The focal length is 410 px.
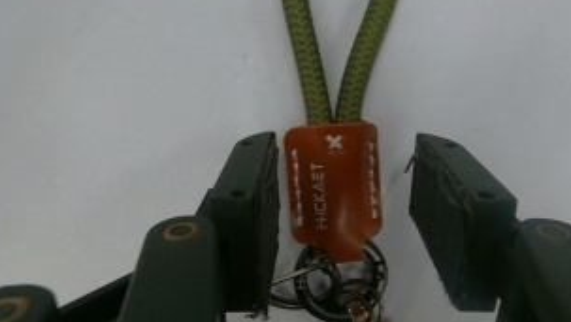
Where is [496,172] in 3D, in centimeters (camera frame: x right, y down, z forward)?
(6.4, 0.3, 11.8)

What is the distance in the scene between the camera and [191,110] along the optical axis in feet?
0.39

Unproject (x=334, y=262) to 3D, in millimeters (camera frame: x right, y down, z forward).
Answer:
(14, 29, 115)

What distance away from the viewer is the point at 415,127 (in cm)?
11.7

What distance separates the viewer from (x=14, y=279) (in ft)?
0.42

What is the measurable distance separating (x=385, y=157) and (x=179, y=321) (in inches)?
3.17

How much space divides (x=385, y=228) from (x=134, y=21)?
0.09m

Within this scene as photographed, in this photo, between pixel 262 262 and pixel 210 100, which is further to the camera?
pixel 210 100

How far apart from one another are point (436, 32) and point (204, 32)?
0.07 metres

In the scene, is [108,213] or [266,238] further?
[108,213]

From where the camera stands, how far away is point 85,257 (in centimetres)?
12.6

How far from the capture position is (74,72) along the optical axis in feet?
0.39

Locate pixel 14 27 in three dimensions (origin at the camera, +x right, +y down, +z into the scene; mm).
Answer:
(-73, -36, 118)

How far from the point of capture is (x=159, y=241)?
0.235 ft

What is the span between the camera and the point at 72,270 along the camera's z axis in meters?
0.13

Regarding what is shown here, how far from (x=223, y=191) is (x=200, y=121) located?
4.7 cm

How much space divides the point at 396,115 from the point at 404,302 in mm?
59

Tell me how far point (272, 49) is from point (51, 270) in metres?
0.09

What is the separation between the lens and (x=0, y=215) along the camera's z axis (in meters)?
0.13

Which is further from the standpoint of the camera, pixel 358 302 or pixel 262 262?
pixel 358 302

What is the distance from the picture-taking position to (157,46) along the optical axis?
0.12 m
